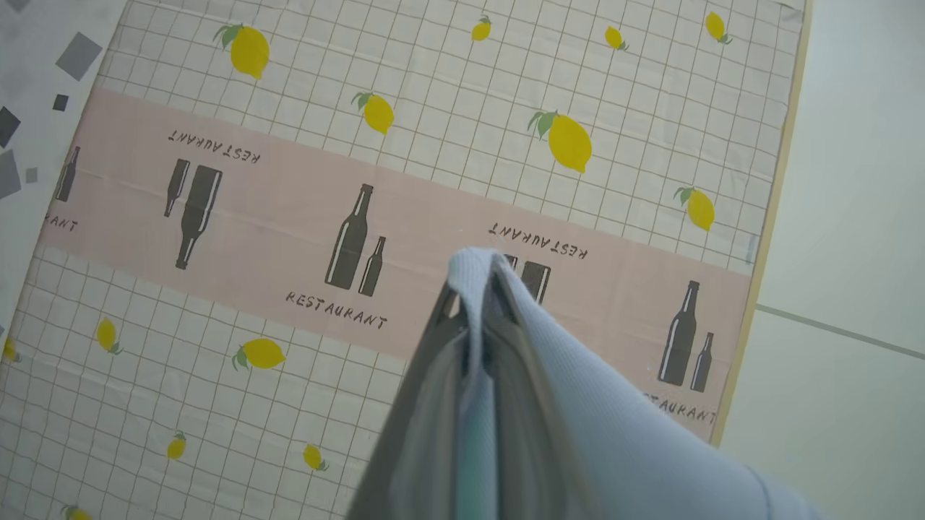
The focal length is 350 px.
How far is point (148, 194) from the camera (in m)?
0.587
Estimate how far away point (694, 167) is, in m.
0.625
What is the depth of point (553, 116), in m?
0.621
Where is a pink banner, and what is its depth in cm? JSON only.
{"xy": [306, 235], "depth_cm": 59.3}
